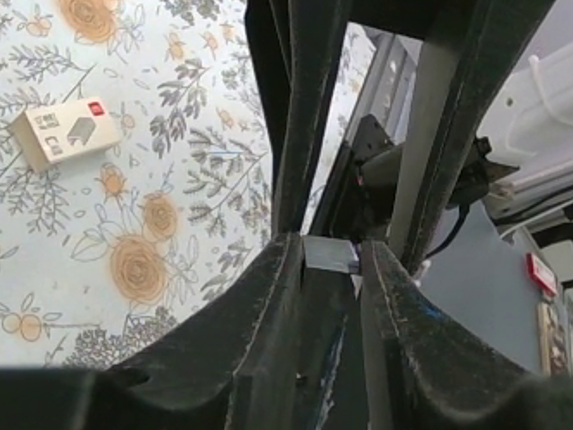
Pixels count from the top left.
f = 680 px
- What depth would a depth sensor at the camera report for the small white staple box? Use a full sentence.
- The small white staple box has a depth from the camera of 35.9 cm.
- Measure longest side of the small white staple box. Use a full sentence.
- The length of the small white staple box is about 5.3 cm.
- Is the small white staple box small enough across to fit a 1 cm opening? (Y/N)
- N
